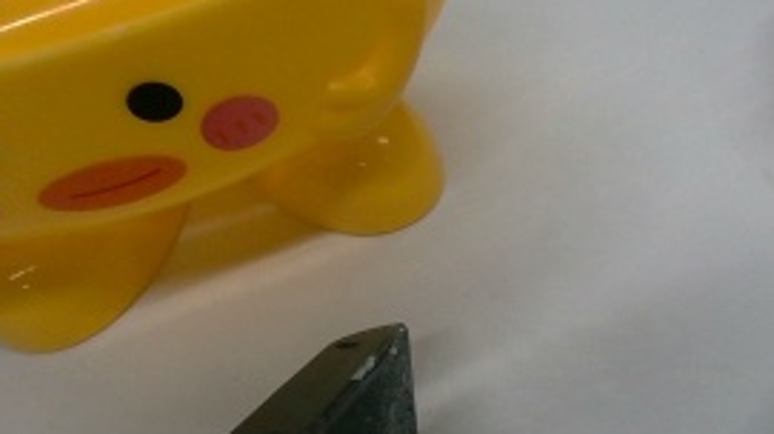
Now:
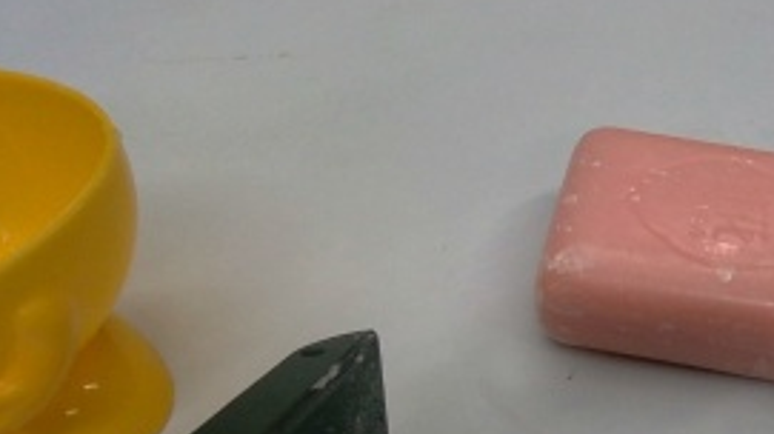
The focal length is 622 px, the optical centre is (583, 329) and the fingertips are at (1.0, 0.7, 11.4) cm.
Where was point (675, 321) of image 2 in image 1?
out of view
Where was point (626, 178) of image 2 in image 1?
out of view
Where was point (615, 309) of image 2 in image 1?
out of view
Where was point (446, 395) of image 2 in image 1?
[731, 187]
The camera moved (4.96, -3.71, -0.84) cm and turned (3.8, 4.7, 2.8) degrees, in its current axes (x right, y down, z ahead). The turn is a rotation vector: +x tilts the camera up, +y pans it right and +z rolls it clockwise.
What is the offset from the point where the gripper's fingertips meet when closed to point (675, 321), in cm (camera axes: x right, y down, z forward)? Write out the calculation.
In image 1: out of view, so can't triangulate
Depth by eye ~ 12.7 cm
Right of the camera = (x - centre x) * depth / focal length = (675 - 583) * 12.7 / 622 = 1.9 cm
Down from the camera = (y - centre y) * depth / focal length = (321 - 329) * 12.7 / 622 = -0.2 cm
From the fingertips = (right, down, depth) - fingertips = (1.9, -0.2, 12.7) - (1.0, 0.7, 11.4) = (0.9, -0.9, 1.3) cm
Would the fingertips close on that exact spot? no
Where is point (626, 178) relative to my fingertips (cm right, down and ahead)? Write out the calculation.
In image 1: out of view, so can't triangulate
Depth by eye ~ 13.9 cm
Right of the camera = (x - centre x) * depth / focal length = (626 - 583) * 13.9 / 622 = 1.0 cm
Down from the camera = (y - centre y) * depth / focal length = (178 - 329) * 13.9 / 622 = -3.4 cm
From the fingertips = (right, down, depth) - fingertips = (1.0, -3.4, 13.9) - (1.0, 0.7, 11.4) = (0.0, -4.1, 2.5) cm
Would the fingertips close on that exact spot? no
